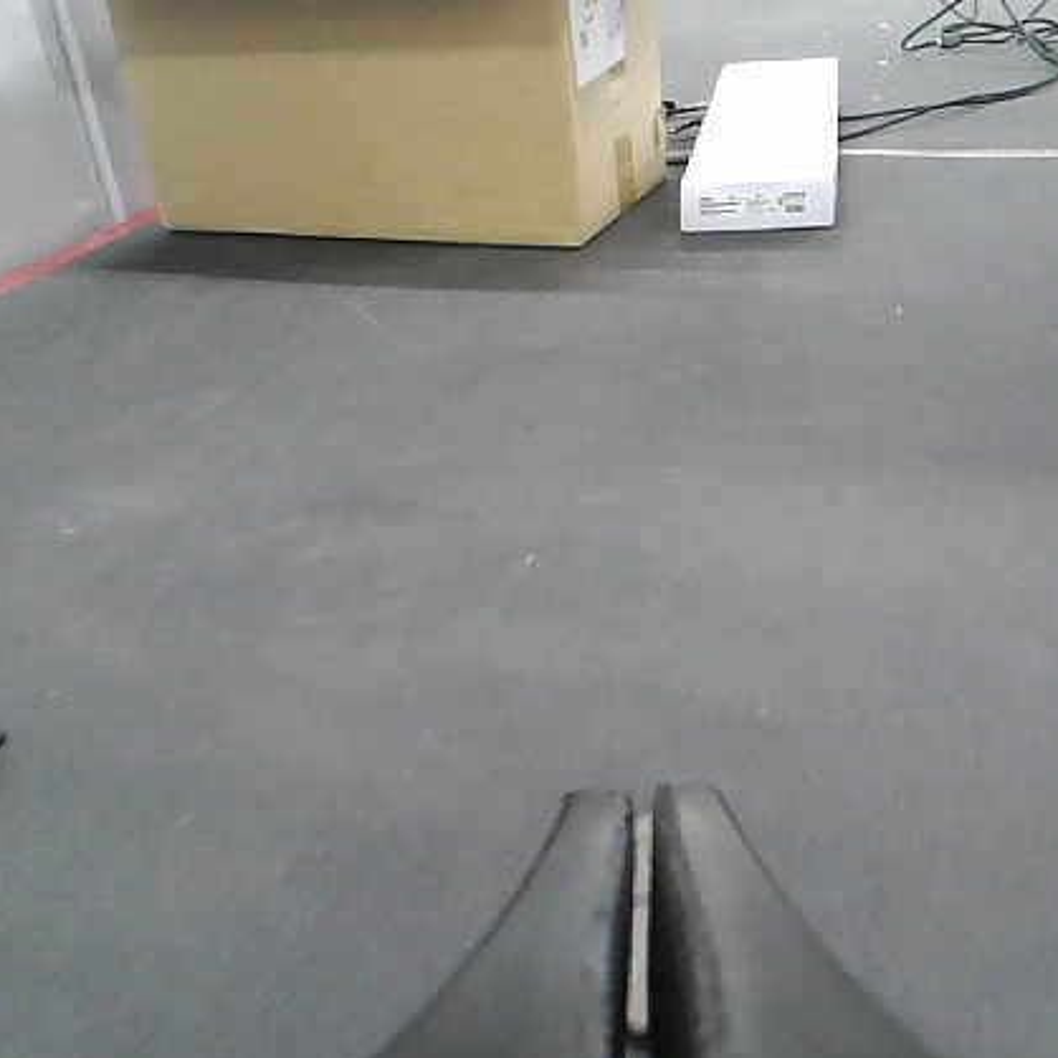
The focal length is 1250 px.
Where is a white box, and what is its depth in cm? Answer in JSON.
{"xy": [765, 148], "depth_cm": 121.2}
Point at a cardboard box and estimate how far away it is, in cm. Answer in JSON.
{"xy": [375, 115], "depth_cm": 113.3}
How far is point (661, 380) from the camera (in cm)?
86.1
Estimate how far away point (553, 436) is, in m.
0.79
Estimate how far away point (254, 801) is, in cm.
51.1
